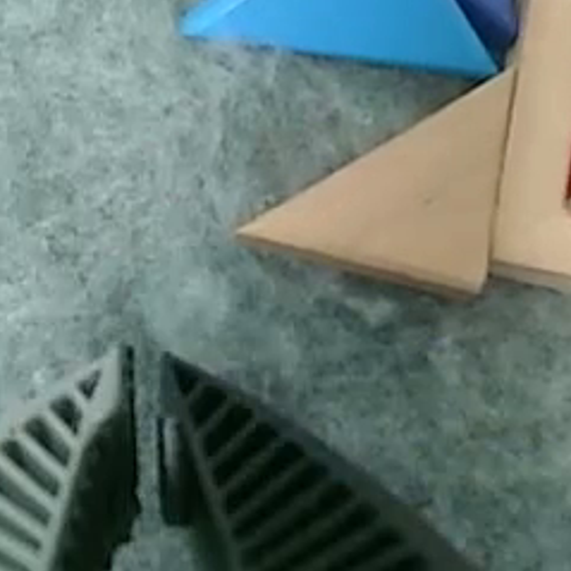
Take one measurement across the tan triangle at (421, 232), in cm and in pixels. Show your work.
Actual size ~ 2.4 cm
Opposite edges: (373, 150), (458, 294)
Size in the image = sqrt((458 - 373)**2 + (294 - 150)**2) = 167 px
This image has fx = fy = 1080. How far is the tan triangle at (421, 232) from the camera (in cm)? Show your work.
Depth = focal length * actual size / size in the image = 1080 * 2.4 / 167 = 15.5 cm
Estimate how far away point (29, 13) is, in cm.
15.4
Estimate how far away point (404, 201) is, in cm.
15.2
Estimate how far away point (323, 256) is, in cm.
15.1
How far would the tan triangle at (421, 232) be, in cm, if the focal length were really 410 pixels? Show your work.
Depth = focal length * actual size / size in the image = 410 * 2.4 / 167 = 5.9 cm
